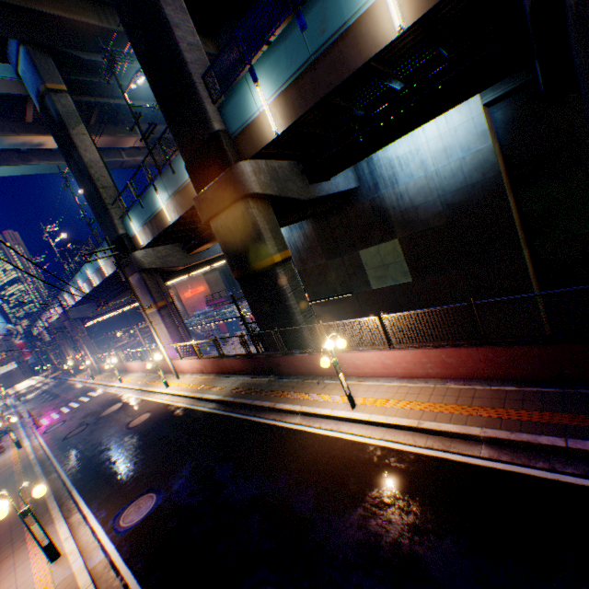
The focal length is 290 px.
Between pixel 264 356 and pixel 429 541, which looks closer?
pixel 429 541

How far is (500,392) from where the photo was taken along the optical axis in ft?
23.7

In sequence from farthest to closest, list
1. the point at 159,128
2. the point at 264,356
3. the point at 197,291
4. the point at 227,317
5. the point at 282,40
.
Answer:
the point at 197,291
the point at 227,317
the point at 159,128
the point at 264,356
the point at 282,40

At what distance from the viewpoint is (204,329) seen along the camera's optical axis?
56.2 metres

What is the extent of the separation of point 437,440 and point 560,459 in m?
2.15

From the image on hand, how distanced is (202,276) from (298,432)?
182ft

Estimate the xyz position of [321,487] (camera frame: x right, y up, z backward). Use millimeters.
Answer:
(640, -4542, -6938)

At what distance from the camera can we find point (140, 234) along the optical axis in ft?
70.7

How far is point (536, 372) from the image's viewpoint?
275 inches

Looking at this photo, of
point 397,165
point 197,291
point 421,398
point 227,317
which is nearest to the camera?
point 421,398

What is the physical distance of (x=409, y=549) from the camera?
16.4 feet

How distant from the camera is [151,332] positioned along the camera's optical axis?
5675cm

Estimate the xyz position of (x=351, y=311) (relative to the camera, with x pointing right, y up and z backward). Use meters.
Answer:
(4.54, -1.37, -23.62)

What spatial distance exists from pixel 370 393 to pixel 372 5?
11204 millimetres

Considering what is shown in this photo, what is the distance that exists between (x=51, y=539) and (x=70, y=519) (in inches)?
87.0

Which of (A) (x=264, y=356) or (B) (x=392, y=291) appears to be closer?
(A) (x=264, y=356)

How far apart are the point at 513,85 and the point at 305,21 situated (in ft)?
34.2

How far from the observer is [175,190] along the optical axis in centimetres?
1683

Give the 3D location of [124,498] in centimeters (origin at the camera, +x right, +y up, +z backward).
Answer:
(-557, -668, -966)

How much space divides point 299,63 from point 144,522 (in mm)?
14865

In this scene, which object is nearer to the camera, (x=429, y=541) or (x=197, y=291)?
(x=429, y=541)

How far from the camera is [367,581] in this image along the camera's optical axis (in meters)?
4.80

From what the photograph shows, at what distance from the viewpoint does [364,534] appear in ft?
18.1
